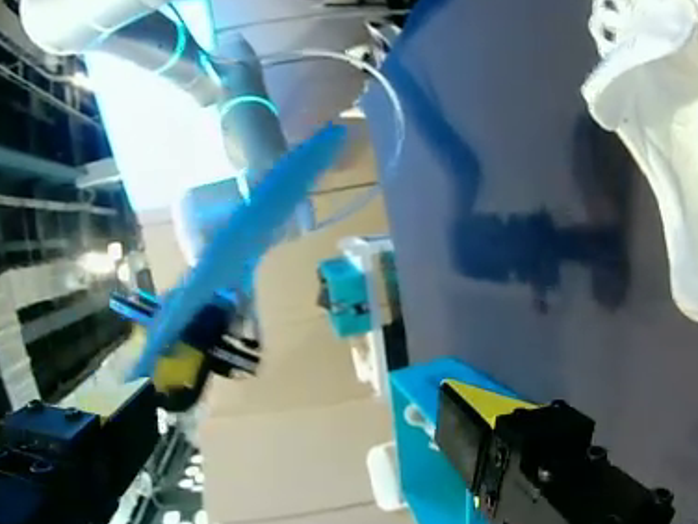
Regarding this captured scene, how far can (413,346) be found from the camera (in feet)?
3.369

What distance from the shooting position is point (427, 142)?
2.288ft

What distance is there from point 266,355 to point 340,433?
2.545 ft

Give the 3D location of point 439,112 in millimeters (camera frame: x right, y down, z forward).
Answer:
(158, -250, 622)

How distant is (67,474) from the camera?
51 mm

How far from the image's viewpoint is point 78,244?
16.235 feet

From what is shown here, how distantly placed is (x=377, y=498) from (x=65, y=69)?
6700 millimetres

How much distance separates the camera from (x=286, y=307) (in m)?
2.523

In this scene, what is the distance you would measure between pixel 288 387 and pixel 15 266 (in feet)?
12.731

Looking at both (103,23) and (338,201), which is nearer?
(103,23)

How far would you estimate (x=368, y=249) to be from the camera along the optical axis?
182.1 cm

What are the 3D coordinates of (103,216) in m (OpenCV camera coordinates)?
(-4.060, -0.719, 5.571)

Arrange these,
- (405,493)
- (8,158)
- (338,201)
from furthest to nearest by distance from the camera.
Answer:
1. (8,158)
2. (338,201)
3. (405,493)

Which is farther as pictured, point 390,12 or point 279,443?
point 279,443

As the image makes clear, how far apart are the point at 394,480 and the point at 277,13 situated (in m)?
2.844

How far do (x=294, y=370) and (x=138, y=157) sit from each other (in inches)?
67.63

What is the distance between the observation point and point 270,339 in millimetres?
2549

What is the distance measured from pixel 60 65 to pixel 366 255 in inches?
228.70

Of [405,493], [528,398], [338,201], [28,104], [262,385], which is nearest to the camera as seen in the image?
[528,398]

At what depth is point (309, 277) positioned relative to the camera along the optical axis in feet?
8.223

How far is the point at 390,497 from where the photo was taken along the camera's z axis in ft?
6.886

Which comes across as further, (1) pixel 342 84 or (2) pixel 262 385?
(2) pixel 262 385

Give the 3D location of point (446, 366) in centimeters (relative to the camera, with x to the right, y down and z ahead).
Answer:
(19.0, 20.1, 72.3)
